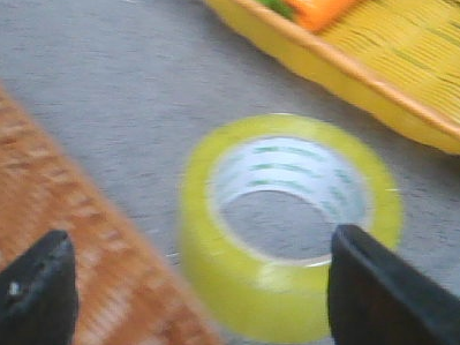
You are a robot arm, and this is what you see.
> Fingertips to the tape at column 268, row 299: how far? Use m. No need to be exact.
roughly 0.14 m
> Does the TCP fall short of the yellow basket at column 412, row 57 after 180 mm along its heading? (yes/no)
yes
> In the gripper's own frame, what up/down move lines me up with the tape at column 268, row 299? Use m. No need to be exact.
down 0.09 m
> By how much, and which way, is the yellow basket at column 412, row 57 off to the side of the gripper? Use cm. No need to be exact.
right 16 cm
